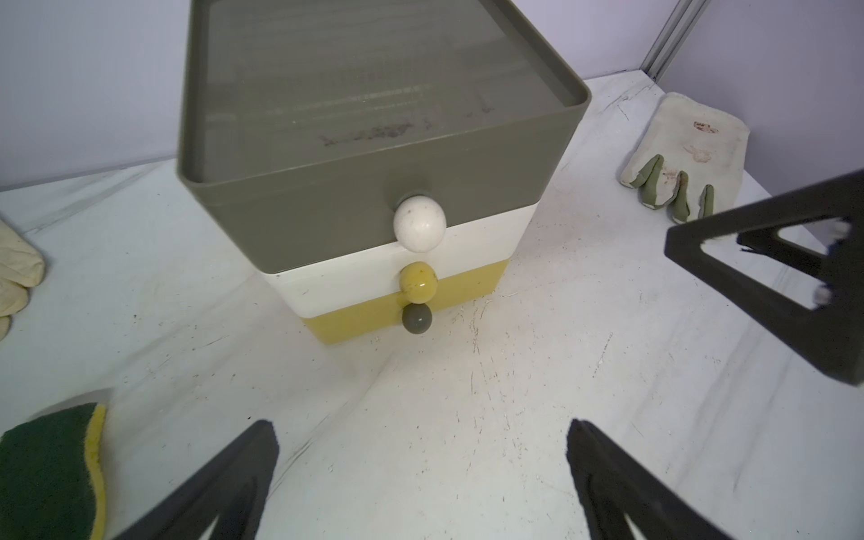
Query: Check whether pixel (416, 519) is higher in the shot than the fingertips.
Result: No
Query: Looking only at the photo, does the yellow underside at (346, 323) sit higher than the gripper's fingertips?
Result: Yes
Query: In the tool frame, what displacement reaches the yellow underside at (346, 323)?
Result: 7.0 cm to the left; 7.9 cm down; 16.0 cm forward
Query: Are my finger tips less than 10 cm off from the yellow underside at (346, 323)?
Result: No
